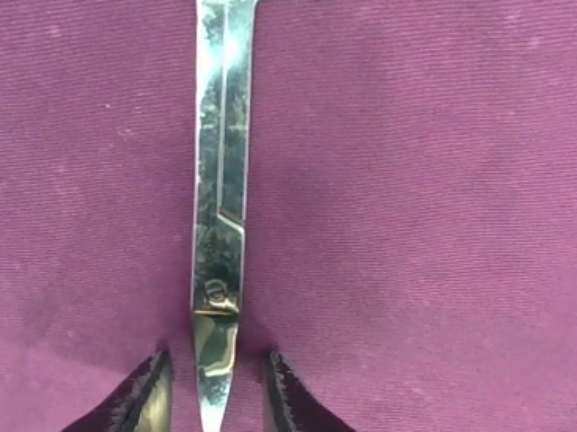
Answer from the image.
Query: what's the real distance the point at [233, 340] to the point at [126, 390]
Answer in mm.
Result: around 34 millimeters
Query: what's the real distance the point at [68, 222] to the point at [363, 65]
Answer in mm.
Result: around 68 millimeters
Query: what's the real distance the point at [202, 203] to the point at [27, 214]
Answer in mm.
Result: around 38 millimeters
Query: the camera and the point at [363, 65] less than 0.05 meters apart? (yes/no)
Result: no
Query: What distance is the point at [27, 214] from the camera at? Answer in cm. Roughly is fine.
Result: around 13 centimeters
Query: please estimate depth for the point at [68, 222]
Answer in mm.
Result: around 128 millimeters
